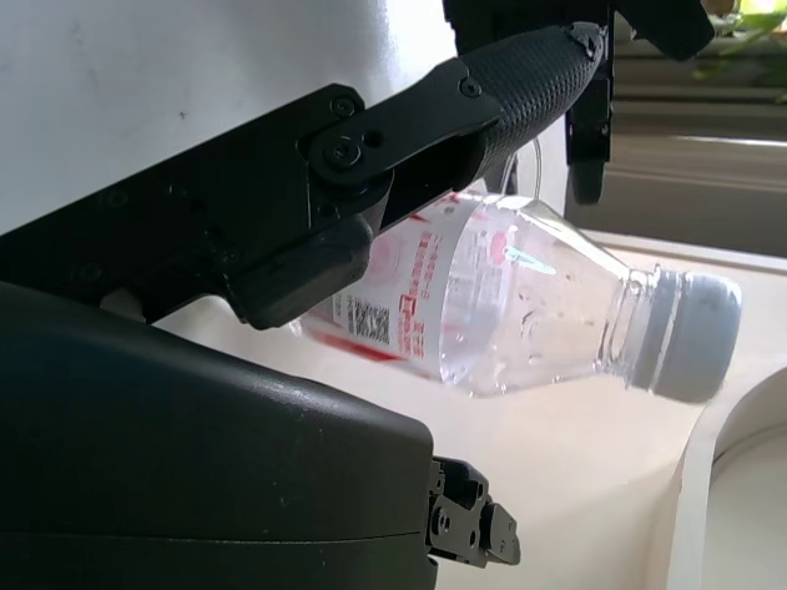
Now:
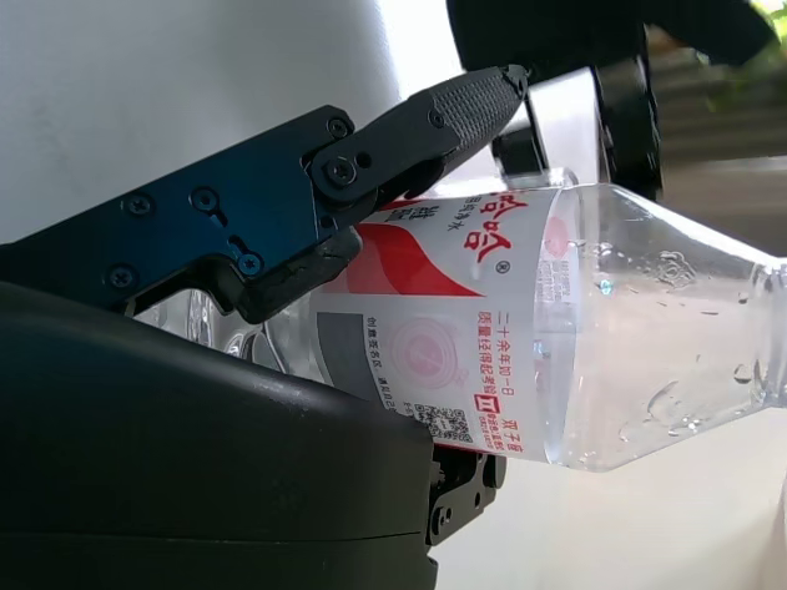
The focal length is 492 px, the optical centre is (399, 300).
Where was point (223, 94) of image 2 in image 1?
[229, 26]
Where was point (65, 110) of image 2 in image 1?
[95, 30]
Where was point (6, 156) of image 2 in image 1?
[46, 68]
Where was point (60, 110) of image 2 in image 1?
[91, 30]
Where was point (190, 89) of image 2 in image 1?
[200, 19]
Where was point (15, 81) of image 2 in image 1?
[55, 1]
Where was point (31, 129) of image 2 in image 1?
[67, 45]
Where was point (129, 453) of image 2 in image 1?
on the gripper
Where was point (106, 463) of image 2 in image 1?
on the gripper
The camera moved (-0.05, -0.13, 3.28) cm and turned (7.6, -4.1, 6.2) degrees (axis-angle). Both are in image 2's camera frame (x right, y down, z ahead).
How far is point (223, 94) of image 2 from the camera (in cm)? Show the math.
Same point in image 1: (229, 26)
Lens distortion: small
Without the rotation = (229, 26) rotated by (-7.6, 4.1, -6.2) degrees = (253, 127)
Parallax in y = 127 − 94 = 33 px
Pixels from centre = 127 − 300 = -173 px
Depth = (focal length × move down − pixels from centre × move ahead) ÷ parallax = (492 × (-0.13) − (-173) × 3.28) ÷ 33 = (-63.96 − (-567.44)) ÷ 33 = 503.48 ÷ 33 = 15.3 cm
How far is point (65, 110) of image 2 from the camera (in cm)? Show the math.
Same point in image 1: (95, 30)
Lens distortion: small
Without the rotation = (95, 30) rotated by (-7.6, 4.1, -6.2) degrees = (135, 147)
Parallax in x = 135 − 65 = 70 px
Pixels from centre = 135 − 399 = -264 px
Depth = (focal length × move right − pixels from centre × move ahead) ÷ parallax = (492 × (-0.05) − (-264) × 3.28) ÷ 70 = (-24.6 − (-865.92)) ÷ 70 = 841.32 ÷ 70 = 12.0 cm
